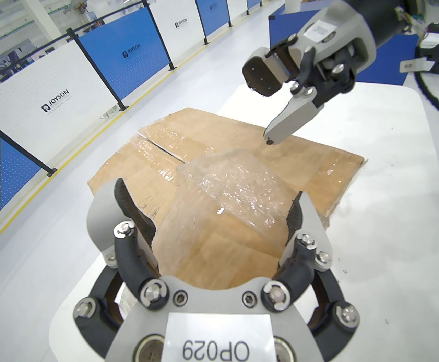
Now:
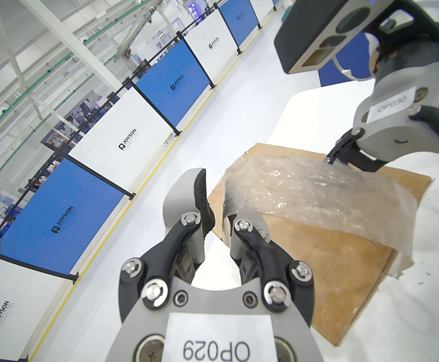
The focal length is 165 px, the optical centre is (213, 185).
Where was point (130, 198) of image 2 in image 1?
[49, 174]
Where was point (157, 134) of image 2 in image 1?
[97, 102]
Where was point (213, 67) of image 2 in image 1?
[175, 48]
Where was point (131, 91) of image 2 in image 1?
[71, 45]
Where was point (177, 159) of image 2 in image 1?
[116, 137]
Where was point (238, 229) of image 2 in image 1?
moved
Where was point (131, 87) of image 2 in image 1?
[72, 41]
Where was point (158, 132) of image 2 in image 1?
[98, 100]
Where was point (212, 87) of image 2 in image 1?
[172, 68]
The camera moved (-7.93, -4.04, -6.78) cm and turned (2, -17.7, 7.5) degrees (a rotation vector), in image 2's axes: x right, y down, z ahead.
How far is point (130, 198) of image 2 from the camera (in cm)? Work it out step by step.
In image 1: (49, 174)
Lens distortion: too large to triangulate
Depth by eye ≈ 262.0 cm
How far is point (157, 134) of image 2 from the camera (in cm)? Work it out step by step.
In image 1: (97, 102)
Lens distortion: too large to triangulate
Depth by eye ≈ 286.8 cm
